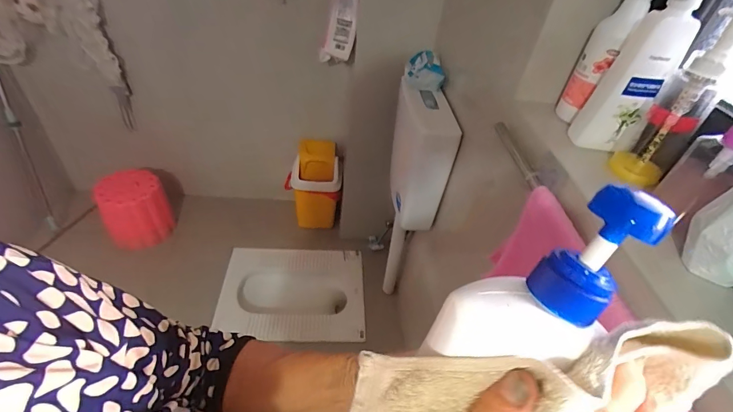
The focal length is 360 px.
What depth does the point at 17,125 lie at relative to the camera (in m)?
1.37

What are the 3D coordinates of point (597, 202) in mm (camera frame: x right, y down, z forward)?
(109, -2, 170)

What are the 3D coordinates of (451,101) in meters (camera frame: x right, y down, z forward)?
(0.229, -0.282, 0.975)

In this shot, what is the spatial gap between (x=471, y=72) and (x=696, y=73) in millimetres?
600

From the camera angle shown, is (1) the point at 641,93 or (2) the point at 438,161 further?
(2) the point at 438,161

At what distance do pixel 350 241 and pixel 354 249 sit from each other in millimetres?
40

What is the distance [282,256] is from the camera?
1610 mm

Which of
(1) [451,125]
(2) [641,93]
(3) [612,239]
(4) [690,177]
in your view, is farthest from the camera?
(1) [451,125]

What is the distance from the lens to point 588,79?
0.54 meters

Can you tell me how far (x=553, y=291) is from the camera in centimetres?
17.5

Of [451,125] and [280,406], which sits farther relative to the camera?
[451,125]

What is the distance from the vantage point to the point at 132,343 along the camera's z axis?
0.816 feet

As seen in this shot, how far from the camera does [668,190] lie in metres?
0.42

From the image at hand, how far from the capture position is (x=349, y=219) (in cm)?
168.8

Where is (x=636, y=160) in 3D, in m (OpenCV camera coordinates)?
(0.361, -0.061, 0.483)

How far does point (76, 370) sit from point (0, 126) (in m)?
1.71

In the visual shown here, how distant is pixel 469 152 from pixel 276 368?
0.69 meters

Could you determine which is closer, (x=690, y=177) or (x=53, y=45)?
(x=690, y=177)

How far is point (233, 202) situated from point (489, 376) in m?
1.74

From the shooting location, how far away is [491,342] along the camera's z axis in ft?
0.57

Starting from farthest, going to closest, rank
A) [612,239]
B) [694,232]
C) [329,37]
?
[329,37], [694,232], [612,239]

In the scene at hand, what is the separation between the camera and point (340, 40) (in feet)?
3.76

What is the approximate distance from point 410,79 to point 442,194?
325 mm
